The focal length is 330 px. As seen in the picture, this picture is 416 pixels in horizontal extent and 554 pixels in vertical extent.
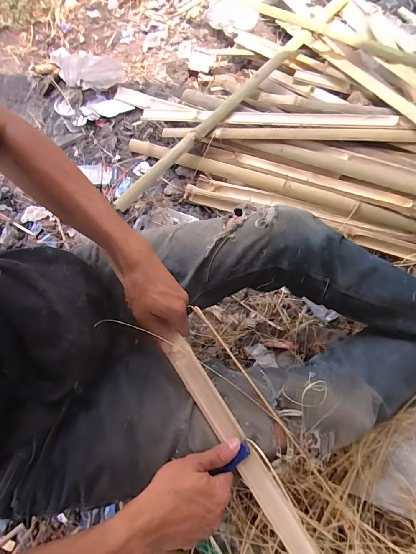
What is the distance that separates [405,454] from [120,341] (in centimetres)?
51.8

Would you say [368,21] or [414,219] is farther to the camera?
[368,21]

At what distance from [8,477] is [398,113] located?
984 mm

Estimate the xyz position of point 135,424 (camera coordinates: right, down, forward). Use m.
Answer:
(-0.095, 0.191, 0.438)

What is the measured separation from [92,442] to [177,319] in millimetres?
183

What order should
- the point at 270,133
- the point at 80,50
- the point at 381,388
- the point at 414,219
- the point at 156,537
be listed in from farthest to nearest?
the point at 80,50 > the point at 270,133 > the point at 414,219 > the point at 381,388 > the point at 156,537

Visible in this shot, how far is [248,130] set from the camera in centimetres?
80.8

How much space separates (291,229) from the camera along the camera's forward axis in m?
0.52

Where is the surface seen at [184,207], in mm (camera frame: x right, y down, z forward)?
(-62, -180, 834)

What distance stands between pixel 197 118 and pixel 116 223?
546 mm

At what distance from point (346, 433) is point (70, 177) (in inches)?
19.84

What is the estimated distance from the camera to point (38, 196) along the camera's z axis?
16.78 inches

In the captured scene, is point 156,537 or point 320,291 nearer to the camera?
point 156,537

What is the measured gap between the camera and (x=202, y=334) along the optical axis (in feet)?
2.49

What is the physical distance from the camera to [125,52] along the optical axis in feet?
3.20

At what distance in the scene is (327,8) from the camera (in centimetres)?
93.4

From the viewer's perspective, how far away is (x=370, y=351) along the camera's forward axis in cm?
57.6

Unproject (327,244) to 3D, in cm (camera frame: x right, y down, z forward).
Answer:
(19.3, -5.4, 53.5)

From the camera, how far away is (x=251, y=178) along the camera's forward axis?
2.674ft

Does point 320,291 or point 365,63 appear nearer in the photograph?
point 320,291

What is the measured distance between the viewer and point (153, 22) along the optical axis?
3.215ft

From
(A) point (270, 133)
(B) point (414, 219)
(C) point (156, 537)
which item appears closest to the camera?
(C) point (156, 537)

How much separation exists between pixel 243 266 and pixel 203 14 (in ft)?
3.07
